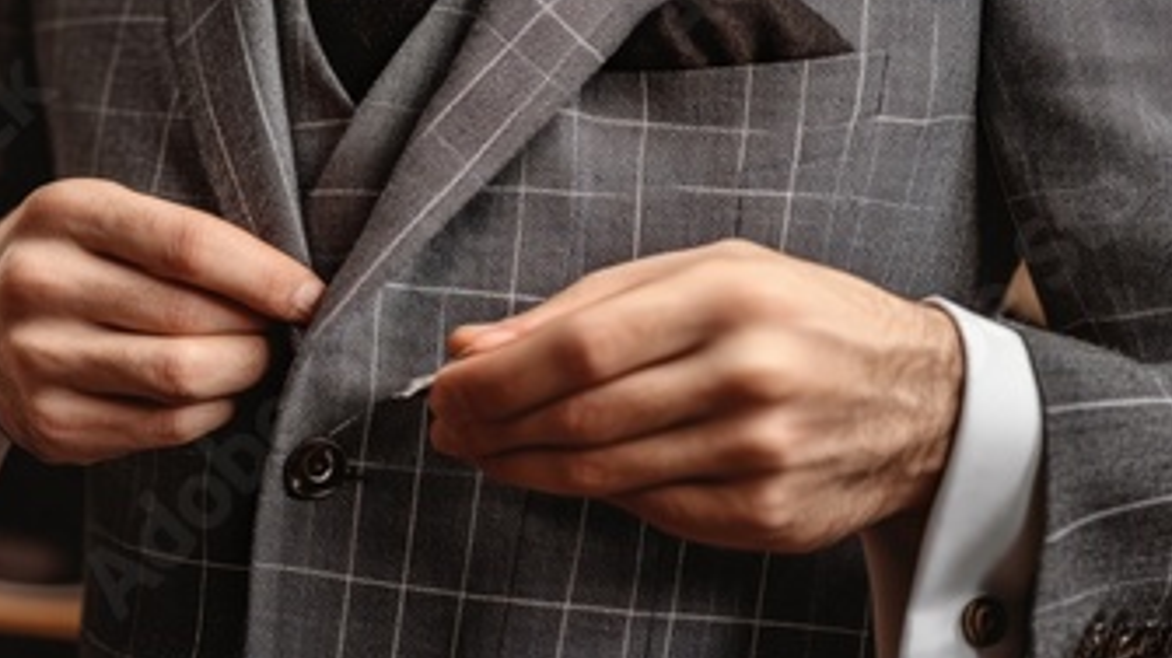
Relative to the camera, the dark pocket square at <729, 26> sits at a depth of 763 millimetres.
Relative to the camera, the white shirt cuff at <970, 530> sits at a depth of 732 millimetres.
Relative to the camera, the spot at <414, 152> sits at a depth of 762 millimetres.
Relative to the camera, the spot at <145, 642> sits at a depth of 837 millimetres.
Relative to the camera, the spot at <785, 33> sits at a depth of 766 millimetres.
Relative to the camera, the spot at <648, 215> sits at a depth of 769 millimetres.
